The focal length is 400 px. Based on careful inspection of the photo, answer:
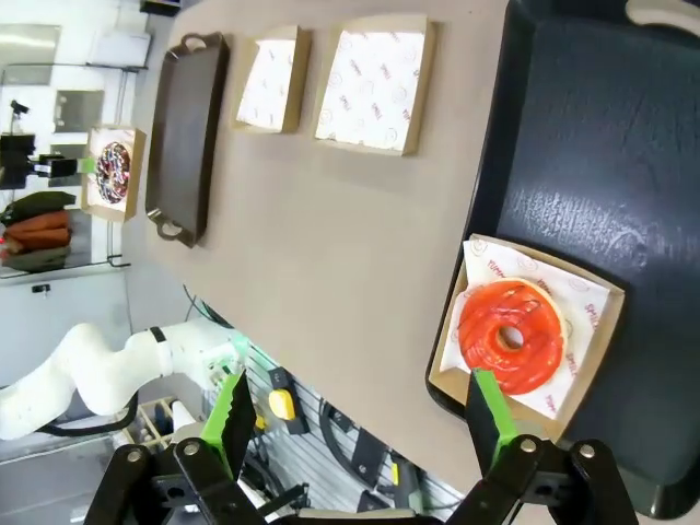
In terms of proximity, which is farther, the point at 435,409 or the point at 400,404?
the point at 400,404

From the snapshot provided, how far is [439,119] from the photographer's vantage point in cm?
35.6

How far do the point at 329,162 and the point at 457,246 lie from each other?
0.189 m

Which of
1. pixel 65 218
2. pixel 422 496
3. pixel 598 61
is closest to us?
pixel 598 61

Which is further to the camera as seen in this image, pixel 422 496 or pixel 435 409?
pixel 422 496

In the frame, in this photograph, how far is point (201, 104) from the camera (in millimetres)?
648

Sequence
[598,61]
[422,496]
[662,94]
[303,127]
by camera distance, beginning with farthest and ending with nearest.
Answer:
1. [422,496]
2. [303,127]
3. [598,61]
4. [662,94]

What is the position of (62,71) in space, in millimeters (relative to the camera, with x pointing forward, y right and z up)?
(2654, -2681, 1858)

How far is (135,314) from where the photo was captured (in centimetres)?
370.5

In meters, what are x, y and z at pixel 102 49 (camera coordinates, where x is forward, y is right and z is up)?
(2.828, -2.367, 2.108)

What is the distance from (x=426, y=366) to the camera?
1.321 ft

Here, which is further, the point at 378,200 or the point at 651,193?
the point at 378,200

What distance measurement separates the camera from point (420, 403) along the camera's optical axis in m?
0.411

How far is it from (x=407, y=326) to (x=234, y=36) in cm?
54.4

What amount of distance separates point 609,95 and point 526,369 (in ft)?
0.749

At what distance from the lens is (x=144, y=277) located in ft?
10.921

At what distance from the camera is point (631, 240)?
0.249 meters

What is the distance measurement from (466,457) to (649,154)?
0.337 m

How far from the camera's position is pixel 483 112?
325 mm

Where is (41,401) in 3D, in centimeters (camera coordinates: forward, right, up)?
(55.1, -57.9, -24.4)

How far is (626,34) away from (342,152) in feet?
1.063

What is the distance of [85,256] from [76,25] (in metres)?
2.319

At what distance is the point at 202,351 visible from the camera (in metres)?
0.864
